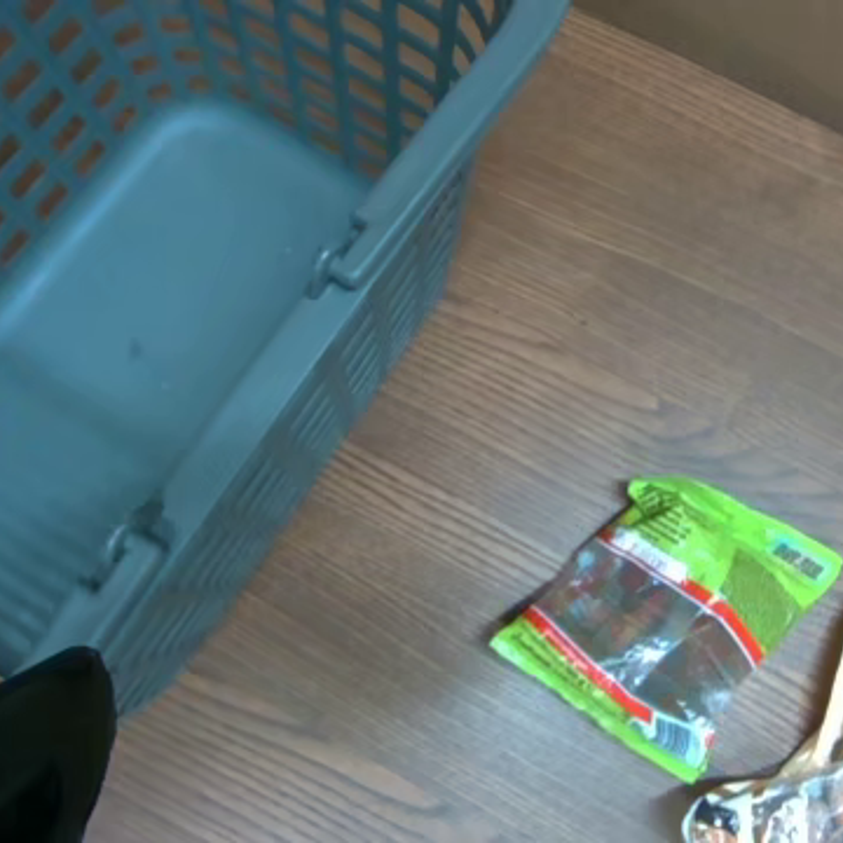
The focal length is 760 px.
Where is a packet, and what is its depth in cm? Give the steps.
Location: (677, 598)
Edge pixels: (592, 715), (737, 502)
Apparent size = sqrt((737 - 592)^2 + (715 - 502)^2) = 258 px
Actual size: about 15.2 cm
Depth = focal length * actual size / apparent size = 760 * 15.2 / 258 = 44.8 cm
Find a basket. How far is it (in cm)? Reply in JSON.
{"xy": [106, 200], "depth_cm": 50.2}
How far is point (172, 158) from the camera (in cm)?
51.3
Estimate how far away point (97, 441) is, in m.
0.465
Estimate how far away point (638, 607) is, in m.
0.444
